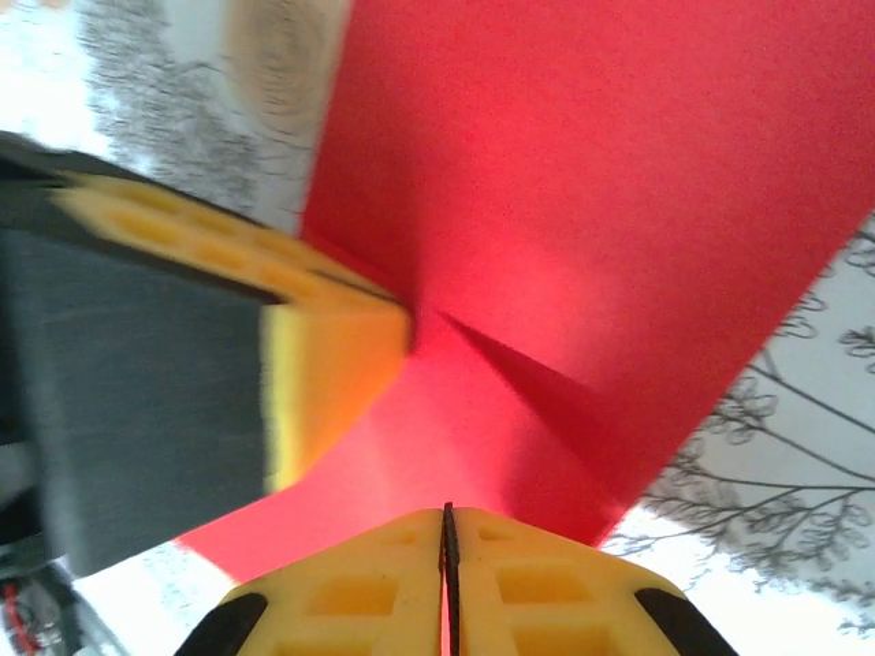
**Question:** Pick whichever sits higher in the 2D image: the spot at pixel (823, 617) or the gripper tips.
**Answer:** the gripper tips

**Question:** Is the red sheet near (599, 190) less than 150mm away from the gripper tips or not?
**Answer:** yes

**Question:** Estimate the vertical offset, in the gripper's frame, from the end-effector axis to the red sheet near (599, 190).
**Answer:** 55mm up

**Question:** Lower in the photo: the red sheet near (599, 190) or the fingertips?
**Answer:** the fingertips

